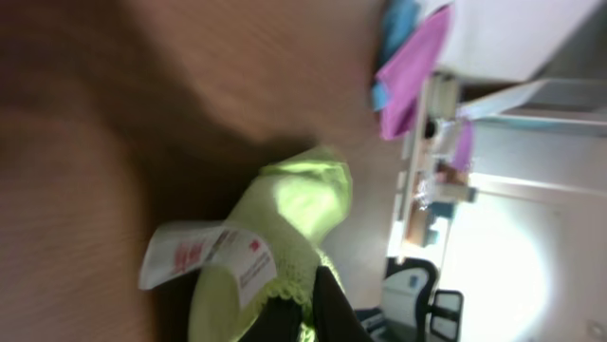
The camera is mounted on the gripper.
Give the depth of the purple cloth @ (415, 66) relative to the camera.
around 50 centimeters
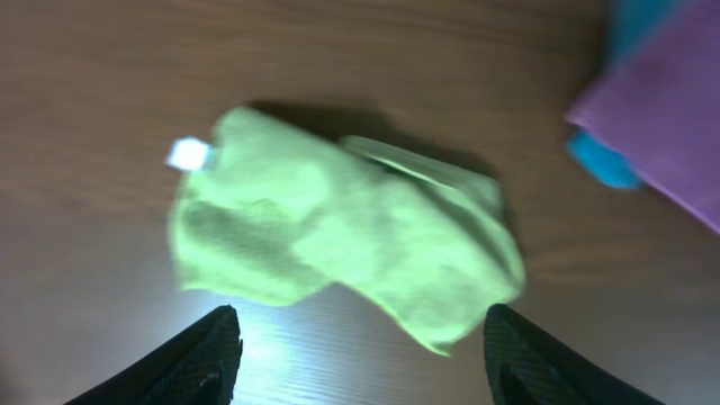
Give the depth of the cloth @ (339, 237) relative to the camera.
around 29 centimeters
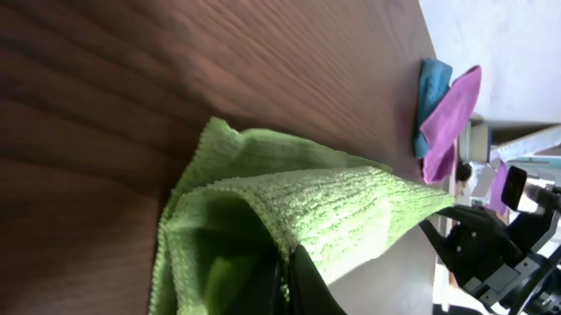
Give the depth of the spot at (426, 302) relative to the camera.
around 74 centimeters
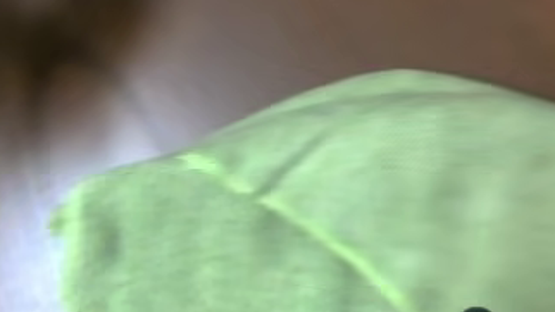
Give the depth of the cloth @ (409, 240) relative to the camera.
around 24 centimeters
